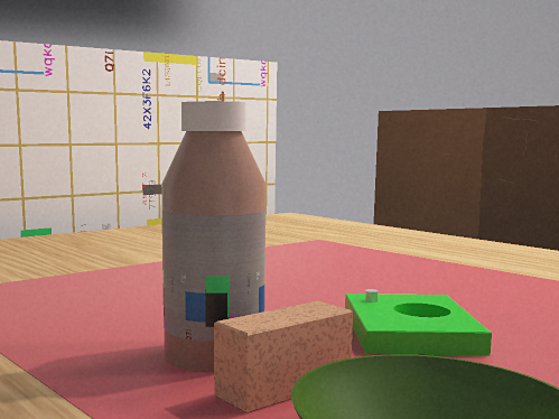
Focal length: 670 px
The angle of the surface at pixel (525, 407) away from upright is 39°.
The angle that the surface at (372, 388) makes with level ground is 49°.
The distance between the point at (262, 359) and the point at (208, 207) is 0.073 m.
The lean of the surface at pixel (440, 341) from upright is 0°.
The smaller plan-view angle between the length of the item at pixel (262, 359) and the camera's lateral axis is 41°.
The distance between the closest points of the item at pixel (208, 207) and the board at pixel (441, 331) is 0.051 m.
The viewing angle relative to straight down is 84°.
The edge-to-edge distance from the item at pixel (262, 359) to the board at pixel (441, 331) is 0.035 m.
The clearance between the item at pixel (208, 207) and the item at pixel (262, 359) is 0.019 m.
